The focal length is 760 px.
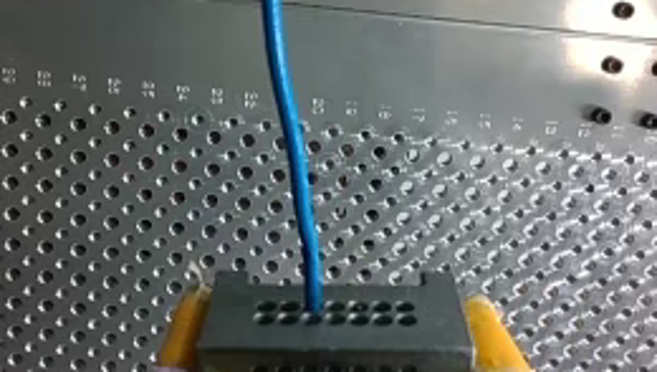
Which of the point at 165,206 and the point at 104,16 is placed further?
the point at 165,206

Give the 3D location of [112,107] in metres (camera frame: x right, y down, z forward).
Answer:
(-0.128, -0.046, 0.452)

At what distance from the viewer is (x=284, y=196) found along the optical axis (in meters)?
0.470

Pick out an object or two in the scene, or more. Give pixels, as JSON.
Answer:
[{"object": "dark grey rectangular connector block", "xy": [332, 335]}]

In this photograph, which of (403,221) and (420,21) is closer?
(420,21)

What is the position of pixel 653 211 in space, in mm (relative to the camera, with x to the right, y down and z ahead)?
(202, 16, 475)

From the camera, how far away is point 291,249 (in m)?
0.479

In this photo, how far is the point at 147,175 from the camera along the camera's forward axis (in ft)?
1.523

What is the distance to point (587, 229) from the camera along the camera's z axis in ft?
1.568

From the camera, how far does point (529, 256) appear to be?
0.485 metres

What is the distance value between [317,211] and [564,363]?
0.644 ft

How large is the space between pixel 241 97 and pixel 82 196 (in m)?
0.117

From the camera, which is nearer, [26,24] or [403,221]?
[26,24]

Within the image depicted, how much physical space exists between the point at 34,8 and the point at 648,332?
430 millimetres

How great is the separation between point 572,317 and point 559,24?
0.619 feet

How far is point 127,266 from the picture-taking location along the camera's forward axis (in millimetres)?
484

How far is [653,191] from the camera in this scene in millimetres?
474

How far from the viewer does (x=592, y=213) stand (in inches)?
18.72
